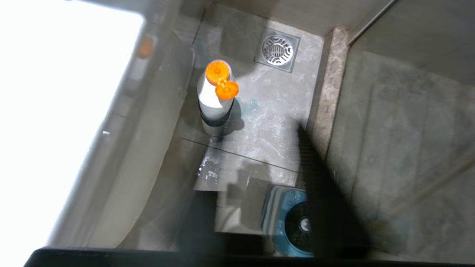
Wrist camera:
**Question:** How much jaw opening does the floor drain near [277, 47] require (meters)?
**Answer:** The width of the floor drain near [277, 47] is 0.097 metres.

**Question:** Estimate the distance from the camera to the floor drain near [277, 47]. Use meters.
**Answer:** The distance between the camera and the floor drain near [277, 47] comes out to 0.616 metres.

